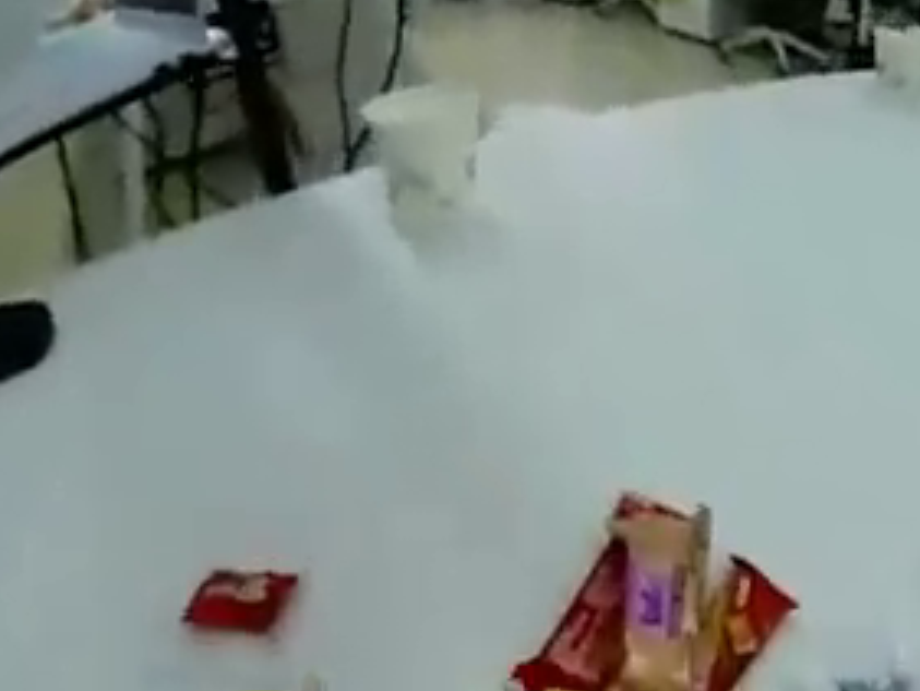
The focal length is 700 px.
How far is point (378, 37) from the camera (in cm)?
216.6
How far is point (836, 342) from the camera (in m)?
0.327
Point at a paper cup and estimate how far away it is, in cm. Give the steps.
Pixel: (427, 129)
Edge pixels: (381, 163), (481, 131)
Size in pixels = sqrt((481 - 381)^2 + (163 - 131)^2) = 105 px
Physical size ≈ 6.5 cm
Depth = focal length * physical size / size in pixels = 700 * 6.5 / 105 = 43.3 cm
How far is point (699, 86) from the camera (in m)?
2.670
